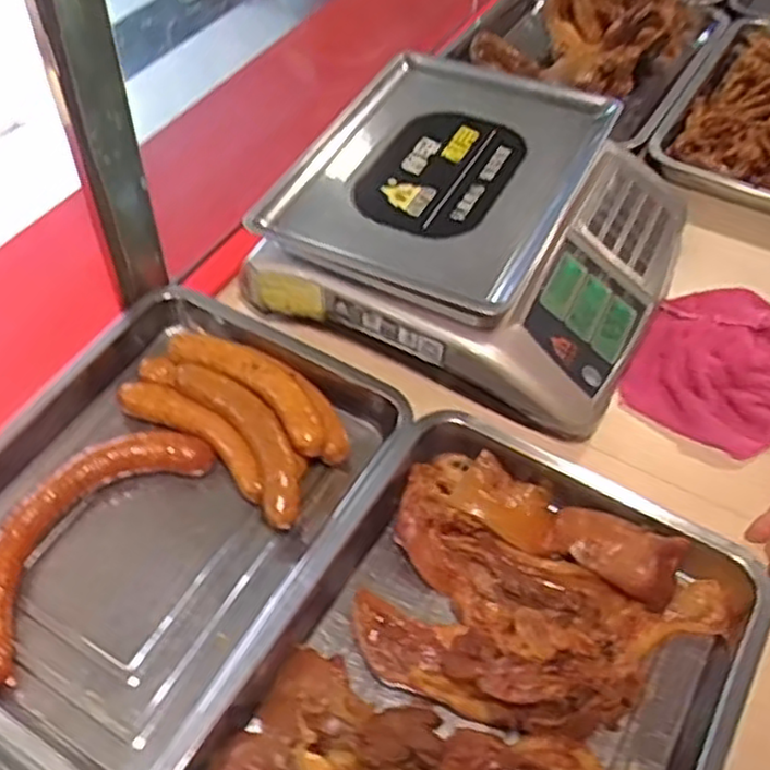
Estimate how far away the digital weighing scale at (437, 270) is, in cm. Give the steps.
Opposite edges: (274, 183), (640, 340)
Real size ≈ 38.7 cm
Size in the image = √((640 - 274)² + (340 - 183)²) = 398 px
Focal length ≈ 790 px
Distance = focal length × real size / size in the image = 790 × 38.7 / 398 = 76.8 cm
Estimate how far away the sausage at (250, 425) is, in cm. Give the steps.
Opposite edges: (146, 358), (293, 524)
Real size ≈ 18.5 cm
Size in the image = √((293 - 146)² + (524 - 358)²) = 222 px
Distance = focal length × real size / size in the image = 790 × 18.5 / 222 = 65.8 cm
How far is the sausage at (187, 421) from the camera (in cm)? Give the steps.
Opposite edges: (120, 386), (262, 487)
Real size ≈ 14.8 cm
Size in the image = √((262 - 120)² + (487 - 386)²) = 174 px
Distance = focal length × real size / size in the image = 790 × 14.8 / 174 = 67.2 cm
